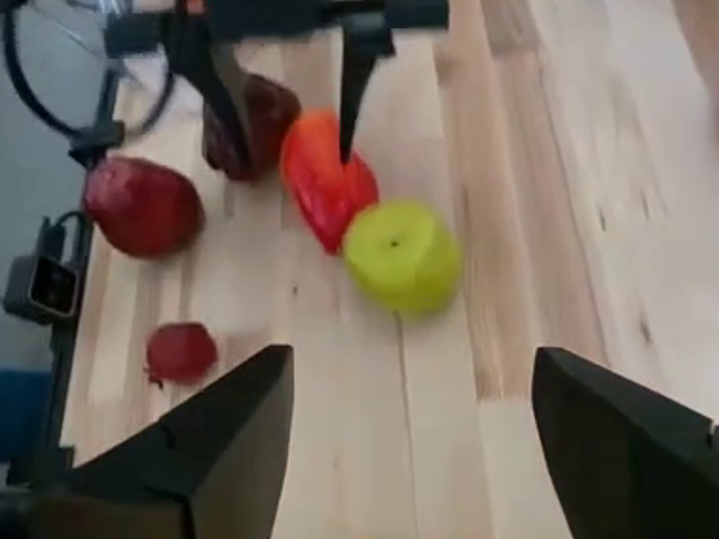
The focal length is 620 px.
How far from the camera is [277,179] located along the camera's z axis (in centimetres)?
49.7

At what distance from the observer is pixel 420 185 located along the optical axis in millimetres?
452

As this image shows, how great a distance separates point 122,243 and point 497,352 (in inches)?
11.13

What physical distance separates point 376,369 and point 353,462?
0.060 meters

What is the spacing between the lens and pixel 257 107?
0.452 m

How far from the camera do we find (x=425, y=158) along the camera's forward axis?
0.459 m

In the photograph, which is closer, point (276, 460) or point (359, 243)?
point (276, 460)

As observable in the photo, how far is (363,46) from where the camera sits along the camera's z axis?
32.3 centimetres

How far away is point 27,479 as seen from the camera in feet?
1.488

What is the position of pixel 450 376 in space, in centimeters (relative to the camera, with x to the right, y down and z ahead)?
(5.7, 6.7, 38.7)

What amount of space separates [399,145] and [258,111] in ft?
0.355

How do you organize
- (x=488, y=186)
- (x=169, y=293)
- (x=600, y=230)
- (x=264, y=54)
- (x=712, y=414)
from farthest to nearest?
(x=264, y=54) → (x=169, y=293) → (x=488, y=186) → (x=600, y=230) → (x=712, y=414)

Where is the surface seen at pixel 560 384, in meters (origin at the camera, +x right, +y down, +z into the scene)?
(0.030, 0.017, 0.092)

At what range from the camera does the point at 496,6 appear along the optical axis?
495 mm

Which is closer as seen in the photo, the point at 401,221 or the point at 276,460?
the point at 276,460

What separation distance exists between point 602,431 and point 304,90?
0.488 meters

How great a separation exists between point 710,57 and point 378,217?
255mm

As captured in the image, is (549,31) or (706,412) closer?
(706,412)

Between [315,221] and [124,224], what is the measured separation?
144 mm

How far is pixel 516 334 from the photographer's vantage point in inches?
15.10

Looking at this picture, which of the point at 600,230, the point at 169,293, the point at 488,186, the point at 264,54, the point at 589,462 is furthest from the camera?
the point at 264,54

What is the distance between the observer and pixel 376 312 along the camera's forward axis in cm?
42.1

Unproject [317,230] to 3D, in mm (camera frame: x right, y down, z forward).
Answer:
(-28, -26, 419)
